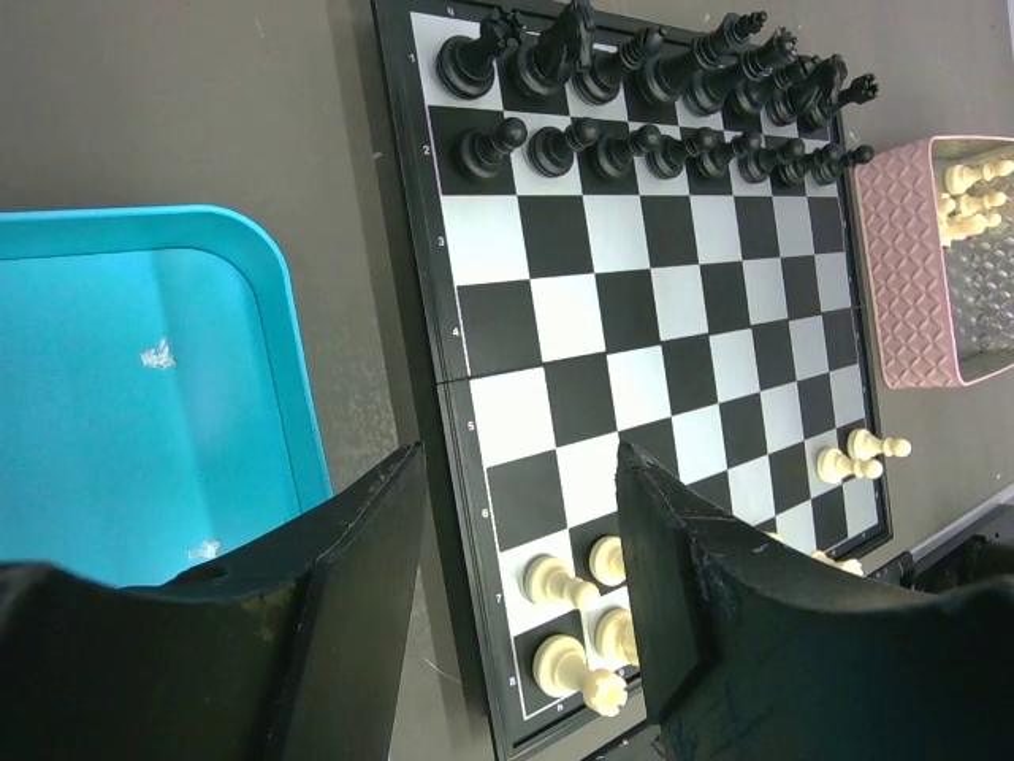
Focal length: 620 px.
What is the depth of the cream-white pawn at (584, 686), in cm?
23.7
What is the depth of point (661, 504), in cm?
10.5
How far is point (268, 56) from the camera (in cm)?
22.6
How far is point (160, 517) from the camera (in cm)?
19.9
